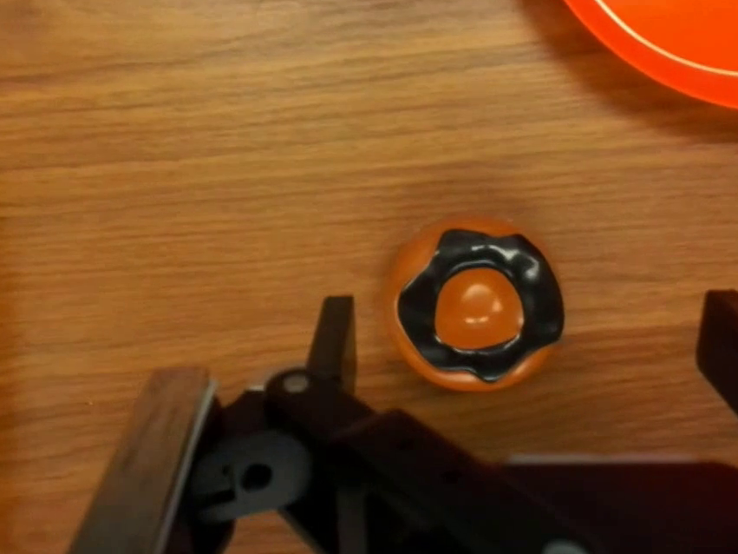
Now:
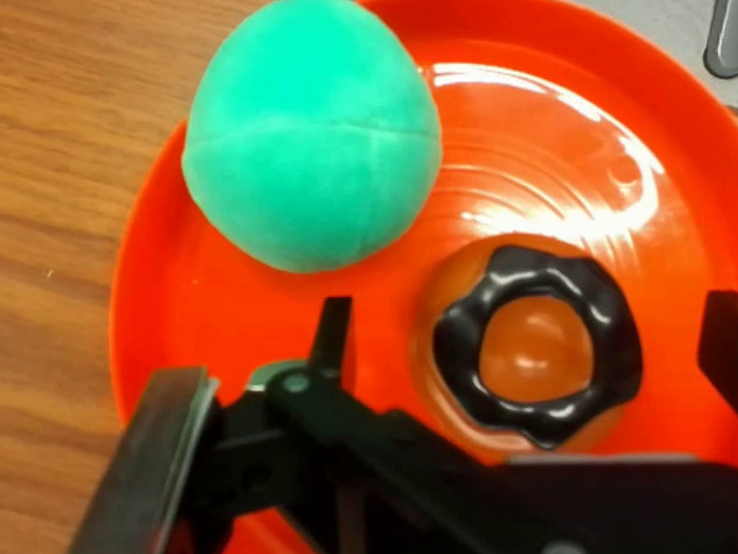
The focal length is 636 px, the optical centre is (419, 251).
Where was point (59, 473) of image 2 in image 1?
[481, 119]
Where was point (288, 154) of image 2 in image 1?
out of view
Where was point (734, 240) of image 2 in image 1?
out of view
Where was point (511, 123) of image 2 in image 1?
out of view
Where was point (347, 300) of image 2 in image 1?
on the gripper
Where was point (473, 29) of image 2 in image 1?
out of view
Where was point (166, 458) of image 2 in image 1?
on the gripper
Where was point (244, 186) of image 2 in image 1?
out of view
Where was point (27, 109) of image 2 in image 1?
out of view
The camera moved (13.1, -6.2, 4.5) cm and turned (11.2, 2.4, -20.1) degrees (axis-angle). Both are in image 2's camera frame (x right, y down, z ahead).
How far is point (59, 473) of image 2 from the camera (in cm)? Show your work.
Match in image 1: (481, 119)
Lens distortion: small
Without the rotation = (481, 119) rotated by (-11.2, -2.4, 20.1) degrees = (473, 267)
Parallax in x = 473 - 59 = 414 px
Pixels from centre = 473 - 419 = 54 px
Depth = (focal length * move right - pixels from centre * move ahead) / parallax = (636 * 13.1 - 54 * 4.5) / 414 = (8331.6 - 243) / 414 = 8088.6 / 414 = 19.5 cm
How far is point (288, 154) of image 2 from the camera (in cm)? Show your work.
Match in image 1: out of view, so can't triangulate
Depth by eye ≈ 14.2 cm
